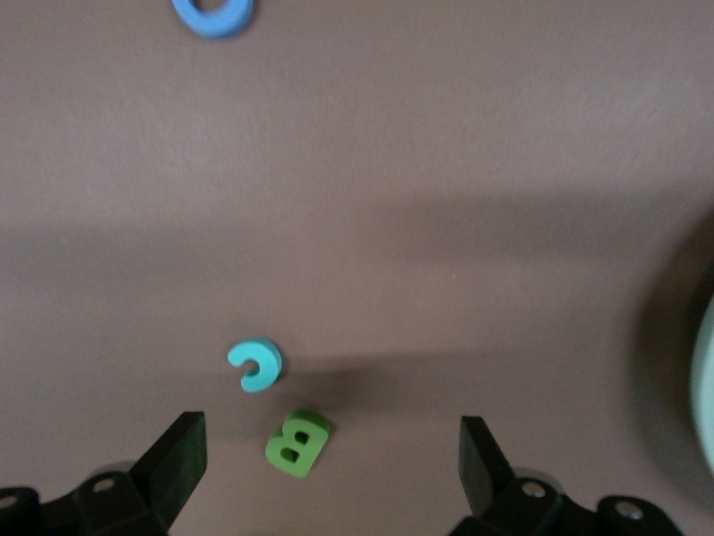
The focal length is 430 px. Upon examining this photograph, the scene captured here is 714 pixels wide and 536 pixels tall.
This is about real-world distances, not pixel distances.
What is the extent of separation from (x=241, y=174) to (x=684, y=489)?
0.877 feet

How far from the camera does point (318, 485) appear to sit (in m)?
0.224

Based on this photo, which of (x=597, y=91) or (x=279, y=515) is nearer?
(x=597, y=91)

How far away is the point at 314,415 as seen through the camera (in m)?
0.215

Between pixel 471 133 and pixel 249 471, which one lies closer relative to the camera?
pixel 471 133

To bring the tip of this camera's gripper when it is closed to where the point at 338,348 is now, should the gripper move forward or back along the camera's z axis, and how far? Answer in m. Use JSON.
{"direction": "forward", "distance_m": 0.045}

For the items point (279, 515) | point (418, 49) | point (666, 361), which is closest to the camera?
point (418, 49)

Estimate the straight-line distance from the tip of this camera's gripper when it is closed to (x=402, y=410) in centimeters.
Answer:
5.9

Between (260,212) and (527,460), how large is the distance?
18.0 cm

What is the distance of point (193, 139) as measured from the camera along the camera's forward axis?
0.626 feet

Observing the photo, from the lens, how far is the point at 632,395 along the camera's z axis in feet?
0.685

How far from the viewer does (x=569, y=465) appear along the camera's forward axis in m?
0.217

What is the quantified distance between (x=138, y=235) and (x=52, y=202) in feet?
0.137

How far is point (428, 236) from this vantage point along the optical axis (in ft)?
0.646

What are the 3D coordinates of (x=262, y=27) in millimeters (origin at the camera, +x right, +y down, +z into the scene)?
(-41, -103, 181)

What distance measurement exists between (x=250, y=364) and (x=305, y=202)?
0.274 feet

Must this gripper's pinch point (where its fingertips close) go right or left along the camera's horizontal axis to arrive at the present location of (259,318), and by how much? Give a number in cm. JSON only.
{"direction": "left", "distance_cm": 3.8}

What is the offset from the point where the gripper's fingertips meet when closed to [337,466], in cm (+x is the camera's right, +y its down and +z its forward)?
(-0.2, 3.7, 5.7)

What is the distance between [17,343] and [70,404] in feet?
0.130

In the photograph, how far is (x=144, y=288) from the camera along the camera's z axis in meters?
0.205

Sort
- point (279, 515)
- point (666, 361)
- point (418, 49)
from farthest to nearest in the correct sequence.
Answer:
point (279, 515) → point (666, 361) → point (418, 49)

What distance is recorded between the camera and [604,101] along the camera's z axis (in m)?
0.183

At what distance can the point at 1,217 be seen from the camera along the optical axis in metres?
0.200

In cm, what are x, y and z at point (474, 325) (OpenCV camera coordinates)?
(5.4, 2.5, 20.5)

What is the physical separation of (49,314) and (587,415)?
26.8 cm

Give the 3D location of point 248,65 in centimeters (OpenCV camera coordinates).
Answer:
(-4.8, -8.9, 18.4)
